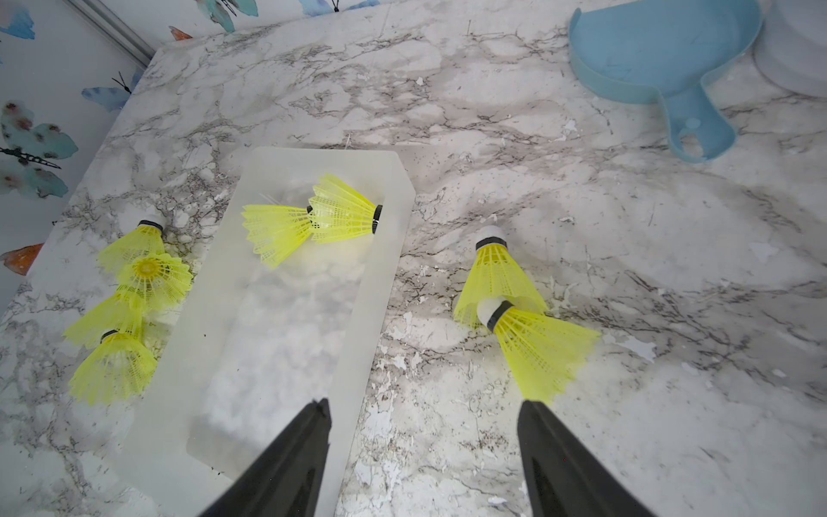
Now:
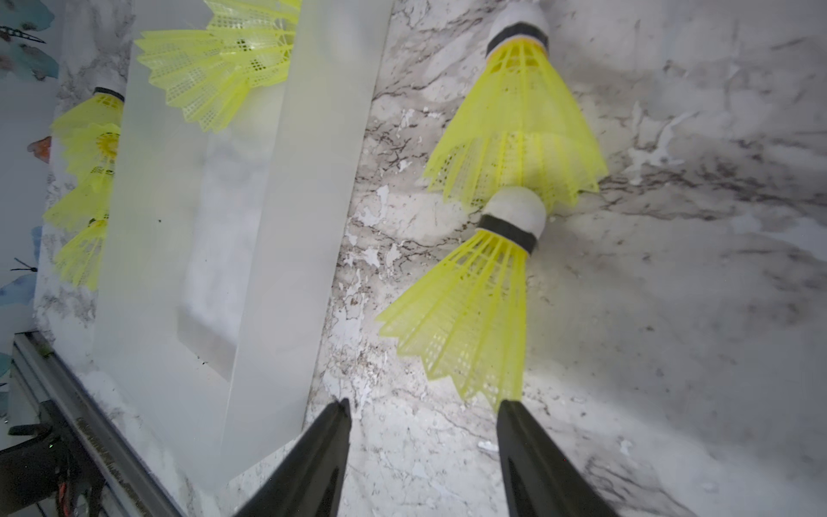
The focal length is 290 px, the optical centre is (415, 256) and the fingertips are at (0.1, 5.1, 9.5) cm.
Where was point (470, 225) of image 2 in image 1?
[469, 339]
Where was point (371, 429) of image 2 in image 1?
[400, 508]
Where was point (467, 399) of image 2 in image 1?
[478, 464]
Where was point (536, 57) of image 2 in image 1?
[504, 257]
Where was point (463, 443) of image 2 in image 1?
[477, 502]
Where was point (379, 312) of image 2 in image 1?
[406, 404]
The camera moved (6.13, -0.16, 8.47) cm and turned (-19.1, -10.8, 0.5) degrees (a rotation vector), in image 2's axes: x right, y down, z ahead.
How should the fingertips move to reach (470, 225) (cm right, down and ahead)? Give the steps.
Same point in image 1: (469, 339)
Lens distortion: small
Corrected for the turn = (469, 339) rotated by (19.1, 10.8, -0.5) degrees = (526, 241)
Parallax in x = 526 - 470 = 56 px
Pixels from centre = 526 - 415 = 111 px
Depth = (focal length · move right - pixels from centre · move ahead) / parallax = (290 · 6.13 - 111 · 8.47) / 56 = (1777.7 - 940.17) / 56 = 837.53 / 56 = 15.0 cm
Right of the camera = (x - centre x) · depth / focal length = (470 - 415) · 15.0 / 290 = 2.8 cm
Down from the camera = (y - centre y) · depth / focal length = (225 - 256) · 15.0 / 290 = -1.6 cm
Offset = (right, down, depth) - fingertips = (2.8, -1.6, 15.0) - (0.1, 5.1, 9.5) = (2.7, -6.7, 5.5) cm
Between the fingers? no
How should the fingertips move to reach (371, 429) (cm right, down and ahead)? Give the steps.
Same point in image 1: (400, 508)
Lens distortion: small
Corrected for the turn = (400, 508) rotated by (19.1, 10.8, -0.5) degrees = (454, 374)
Parallax in x = 454 - 371 = 83 px
Pixels from centre = 454 - 415 = 39 px
Depth = (focal length · move right - pixels from centre · move ahead) / parallax = (290 · 6.13 - 39 · 8.47) / 83 = (1777.7 - 330.33) / 83 = 1447.37 / 83 = 17.4 cm
Right of the camera ≈ -2.7 cm
Down from the camera ≈ 9.7 cm
Offset = (right, down, depth) - fingertips = (-2.7, 9.7, 17.4) - (0.1, 5.1, 9.5) = (-2.8, 4.6, 7.9) cm
Between the fingers? no
